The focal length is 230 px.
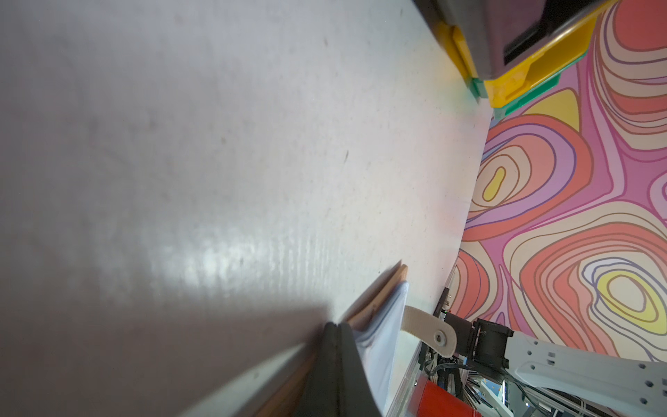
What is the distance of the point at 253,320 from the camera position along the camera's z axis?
0.202ft

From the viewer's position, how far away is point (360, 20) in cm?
6.9

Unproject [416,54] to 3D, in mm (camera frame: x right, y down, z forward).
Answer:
(38, -66, 108)

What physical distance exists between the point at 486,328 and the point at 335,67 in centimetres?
52.5

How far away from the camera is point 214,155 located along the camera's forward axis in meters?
0.04

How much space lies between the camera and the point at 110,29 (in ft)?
0.10

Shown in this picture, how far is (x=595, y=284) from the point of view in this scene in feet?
1.85

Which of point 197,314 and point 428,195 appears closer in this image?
point 197,314

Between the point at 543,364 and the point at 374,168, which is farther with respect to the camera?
the point at 543,364

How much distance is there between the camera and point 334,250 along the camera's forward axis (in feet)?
0.29

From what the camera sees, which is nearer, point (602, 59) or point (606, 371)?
point (606, 371)

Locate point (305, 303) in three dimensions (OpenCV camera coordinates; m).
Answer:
(-0.010, 0.031, 0.080)

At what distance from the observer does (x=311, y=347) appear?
91 millimetres

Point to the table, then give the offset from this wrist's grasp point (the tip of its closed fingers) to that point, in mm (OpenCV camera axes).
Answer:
(216,260), offset (-24, -40, -45)

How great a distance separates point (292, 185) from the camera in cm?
6.2

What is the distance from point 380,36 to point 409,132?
5.2 centimetres

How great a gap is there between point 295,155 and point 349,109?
0.088ft

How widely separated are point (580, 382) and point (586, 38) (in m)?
0.38
